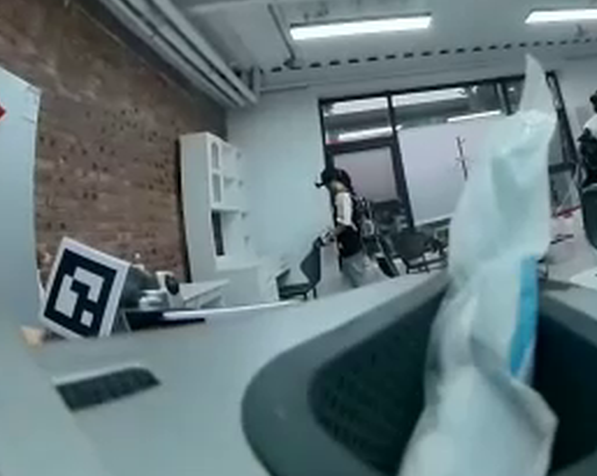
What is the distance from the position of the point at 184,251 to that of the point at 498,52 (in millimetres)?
4456

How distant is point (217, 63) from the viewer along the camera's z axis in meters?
3.222

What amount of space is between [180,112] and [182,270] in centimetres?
142.4

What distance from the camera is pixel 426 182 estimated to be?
175.43 inches

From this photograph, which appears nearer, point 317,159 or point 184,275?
point 184,275

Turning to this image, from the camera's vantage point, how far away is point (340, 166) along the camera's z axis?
4699 mm

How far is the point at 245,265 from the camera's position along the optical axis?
344.3 centimetres

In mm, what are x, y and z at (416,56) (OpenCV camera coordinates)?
(1400, -2304, 4009)

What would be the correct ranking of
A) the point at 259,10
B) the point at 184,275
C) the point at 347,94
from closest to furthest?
the point at 259,10 → the point at 184,275 → the point at 347,94

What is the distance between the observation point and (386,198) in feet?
15.126

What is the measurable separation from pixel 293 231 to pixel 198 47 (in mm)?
2373

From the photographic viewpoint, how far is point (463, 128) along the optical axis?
425.3cm

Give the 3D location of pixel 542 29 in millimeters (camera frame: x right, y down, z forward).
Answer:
(2890, -2508, 3090)

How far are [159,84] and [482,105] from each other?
12.821ft

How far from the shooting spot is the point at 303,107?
4545mm

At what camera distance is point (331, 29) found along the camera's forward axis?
258.9 cm

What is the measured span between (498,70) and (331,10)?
2.692 m

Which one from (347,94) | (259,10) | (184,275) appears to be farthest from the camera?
(347,94)

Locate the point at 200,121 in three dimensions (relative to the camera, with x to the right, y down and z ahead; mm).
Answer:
(-1102, -1163, 3953)

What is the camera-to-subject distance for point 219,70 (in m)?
3.425

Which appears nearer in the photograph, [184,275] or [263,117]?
[184,275]

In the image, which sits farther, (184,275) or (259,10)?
(184,275)

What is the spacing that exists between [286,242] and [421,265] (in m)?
1.618
